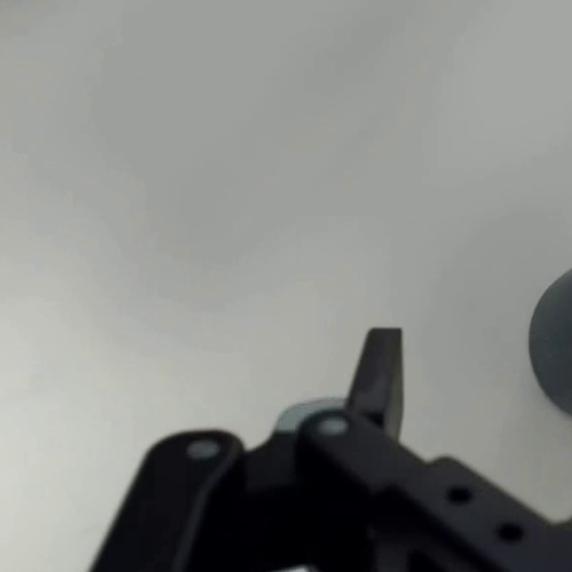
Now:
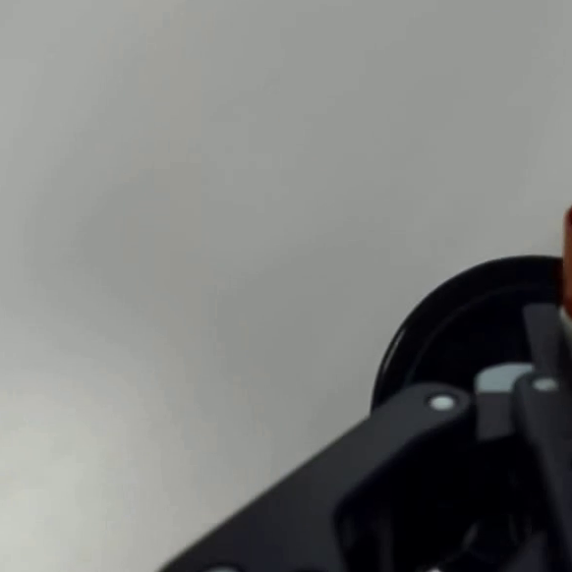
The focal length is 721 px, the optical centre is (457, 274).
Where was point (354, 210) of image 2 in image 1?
[517, 200]
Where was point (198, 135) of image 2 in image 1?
[410, 133]
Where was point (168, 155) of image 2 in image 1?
[388, 146]
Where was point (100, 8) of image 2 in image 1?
[344, 32]
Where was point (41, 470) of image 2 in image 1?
[289, 366]
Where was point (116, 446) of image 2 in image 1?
[343, 354]
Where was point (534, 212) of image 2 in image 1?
out of view
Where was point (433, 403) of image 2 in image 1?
on the gripper
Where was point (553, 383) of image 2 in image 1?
on the gripper
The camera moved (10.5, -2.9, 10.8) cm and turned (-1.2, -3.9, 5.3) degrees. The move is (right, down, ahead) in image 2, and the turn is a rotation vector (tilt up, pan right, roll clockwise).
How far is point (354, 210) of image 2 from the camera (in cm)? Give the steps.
Same point in image 1: (517, 200)
Lens distortion: small
Without the rotation = (517, 200) rotated by (1.2, 3.9, -5.3) degrees = (559, 177)
Parallax in x = 559 - 354 = 205 px
Pixels from centre = 559 - 457 = 102 px
Depth = (focal length * move right - pixels from centre * move ahead) / parallax = (721 * 10.5 - 102 * 10.8) / 205 = (7570.5 - 1101.6) / 205 = 6468.9 / 205 = 31.6 cm
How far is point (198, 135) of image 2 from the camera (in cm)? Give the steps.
Same point in image 1: (410, 133)
Lens distortion: small
Without the rotation = (410, 133) rotated by (1.2, 3.9, -5.3) degrees = (445, 120)
Parallax in x = 445 - 198 = 247 px
Pixels from centre = 445 - 457 = -12 px
Depth = (focal length * move right - pixels from centre * move ahead) / parallax = (721 * 10.5 - (-12) * 10.8) / 247 = (7570.5 - (-129.6)) / 247 = 7700.1 / 247 = 31.2 cm
